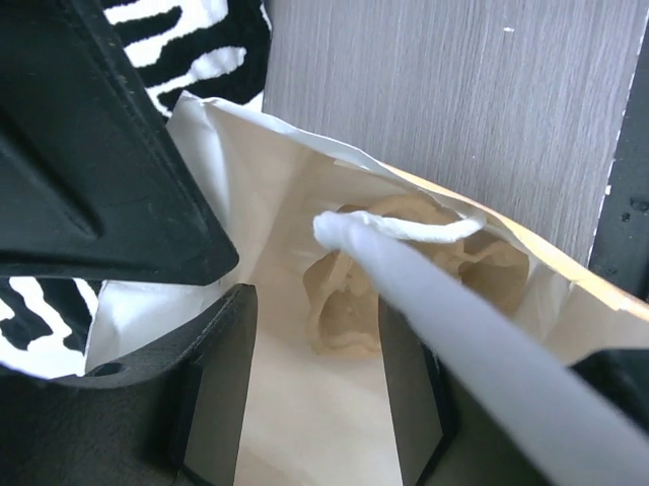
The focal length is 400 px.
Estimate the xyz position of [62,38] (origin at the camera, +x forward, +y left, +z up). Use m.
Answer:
(0.066, 0.044, 0.034)

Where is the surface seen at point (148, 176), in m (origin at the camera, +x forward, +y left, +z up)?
(0.084, 0.038, 0.015)

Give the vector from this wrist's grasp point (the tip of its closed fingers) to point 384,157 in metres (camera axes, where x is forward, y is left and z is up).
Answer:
(0.268, -0.066, 0.110)

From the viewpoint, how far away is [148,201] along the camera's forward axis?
0.284ft

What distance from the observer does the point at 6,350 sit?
547 millimetres

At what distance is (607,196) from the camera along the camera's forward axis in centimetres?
32.4

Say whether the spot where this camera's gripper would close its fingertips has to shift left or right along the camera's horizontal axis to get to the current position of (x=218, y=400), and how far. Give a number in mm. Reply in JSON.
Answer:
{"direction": "left", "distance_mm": 22}

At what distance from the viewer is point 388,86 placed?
1.337 ft

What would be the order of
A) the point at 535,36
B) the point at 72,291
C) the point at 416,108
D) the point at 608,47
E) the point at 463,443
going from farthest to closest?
the point at 72,291, the point at 416,108, the point at 535,36, the point at 608,47, the point at 463,443

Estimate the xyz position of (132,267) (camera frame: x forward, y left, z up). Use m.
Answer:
(0.091, 0.044, -0.005)

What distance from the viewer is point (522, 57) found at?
0.340 meters

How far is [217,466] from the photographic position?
3.74 inches

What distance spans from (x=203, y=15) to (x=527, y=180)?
374 millimetres

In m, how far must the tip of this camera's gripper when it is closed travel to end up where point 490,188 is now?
0.274

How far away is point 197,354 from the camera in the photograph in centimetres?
8.3

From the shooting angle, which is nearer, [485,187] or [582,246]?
[582,246]

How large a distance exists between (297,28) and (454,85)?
0.205 m

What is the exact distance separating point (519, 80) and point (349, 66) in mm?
175

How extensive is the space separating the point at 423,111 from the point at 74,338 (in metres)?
0.499

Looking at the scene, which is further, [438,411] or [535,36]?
[535,36]

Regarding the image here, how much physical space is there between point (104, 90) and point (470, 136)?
35.2cm

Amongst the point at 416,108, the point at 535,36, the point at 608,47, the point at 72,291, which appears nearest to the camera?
the point at 608,47

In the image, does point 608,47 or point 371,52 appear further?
point 371,52

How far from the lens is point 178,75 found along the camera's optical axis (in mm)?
428

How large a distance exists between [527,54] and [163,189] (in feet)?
1.179

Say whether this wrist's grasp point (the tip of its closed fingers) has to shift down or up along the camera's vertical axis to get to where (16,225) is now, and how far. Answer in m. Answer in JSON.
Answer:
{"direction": "up", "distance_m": 0.022}

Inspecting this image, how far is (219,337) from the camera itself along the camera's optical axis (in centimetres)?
9.6
